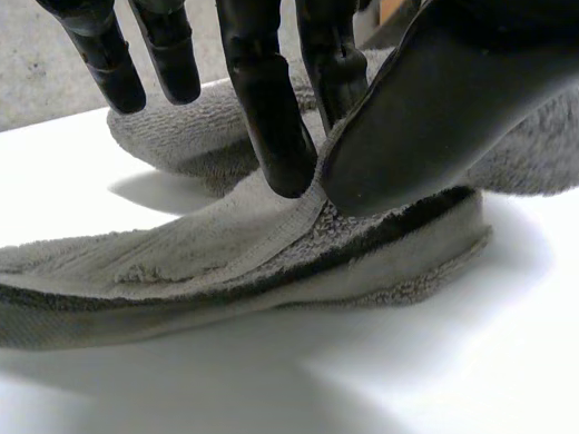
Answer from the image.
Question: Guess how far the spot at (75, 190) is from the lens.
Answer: around 0.414 meters

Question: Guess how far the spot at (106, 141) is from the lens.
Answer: around 0.559 meters

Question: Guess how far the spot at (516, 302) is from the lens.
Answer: around 0.209 meters

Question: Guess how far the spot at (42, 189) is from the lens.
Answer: around 0.422 meters

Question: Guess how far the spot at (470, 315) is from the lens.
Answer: around 0.205 meters

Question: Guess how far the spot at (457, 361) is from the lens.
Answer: around 0.180 meters

